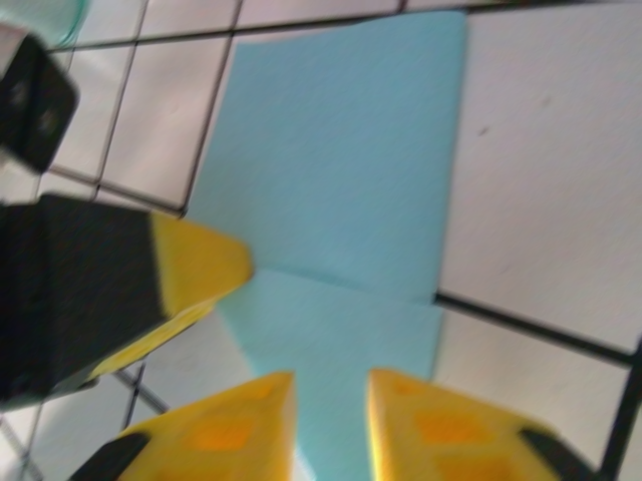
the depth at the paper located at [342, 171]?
15.9 cm

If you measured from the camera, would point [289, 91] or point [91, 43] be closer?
Point [289, 91]

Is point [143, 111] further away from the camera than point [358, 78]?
Yes

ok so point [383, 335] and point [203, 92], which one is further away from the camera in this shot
Point [203, 92]

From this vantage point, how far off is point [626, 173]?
10.7 cm

